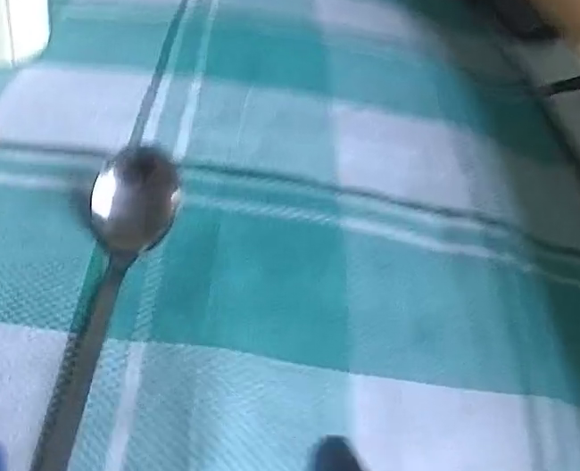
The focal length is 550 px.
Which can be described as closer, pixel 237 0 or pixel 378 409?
pixel 378 409

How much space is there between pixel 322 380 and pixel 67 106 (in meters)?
0.185

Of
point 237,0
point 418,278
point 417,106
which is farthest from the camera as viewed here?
point 237,0

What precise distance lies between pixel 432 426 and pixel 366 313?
5.1 centimetres

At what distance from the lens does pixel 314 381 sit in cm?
18.8

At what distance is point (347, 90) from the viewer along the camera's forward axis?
0.324 m

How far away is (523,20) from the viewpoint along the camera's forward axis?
1.247ft

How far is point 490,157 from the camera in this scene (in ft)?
1.034

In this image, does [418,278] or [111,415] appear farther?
[418,278]

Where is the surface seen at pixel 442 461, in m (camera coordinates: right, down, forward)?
(0.057, 0.077, 0.178)

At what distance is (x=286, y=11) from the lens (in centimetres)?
38.7

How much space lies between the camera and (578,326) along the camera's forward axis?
242mm

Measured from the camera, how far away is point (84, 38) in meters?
0.310

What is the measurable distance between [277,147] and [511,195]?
0.136 m

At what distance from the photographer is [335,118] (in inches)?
11.79

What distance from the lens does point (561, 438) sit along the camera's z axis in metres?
0.197

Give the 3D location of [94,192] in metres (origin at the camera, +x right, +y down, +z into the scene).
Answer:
(-0.075, -0.018, 0.203)

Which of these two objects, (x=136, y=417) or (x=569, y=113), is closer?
(x=136, y=417)

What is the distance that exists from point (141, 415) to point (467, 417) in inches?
4.72

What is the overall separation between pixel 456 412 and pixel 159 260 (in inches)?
5.04

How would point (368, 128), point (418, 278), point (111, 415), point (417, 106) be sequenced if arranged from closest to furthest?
point (111, 415) → point (418, 278) → point (368, 128) → point (417, 106)

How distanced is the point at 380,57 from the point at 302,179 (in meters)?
0.157

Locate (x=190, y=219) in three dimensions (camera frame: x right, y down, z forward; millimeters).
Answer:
(-41, -7, 225)
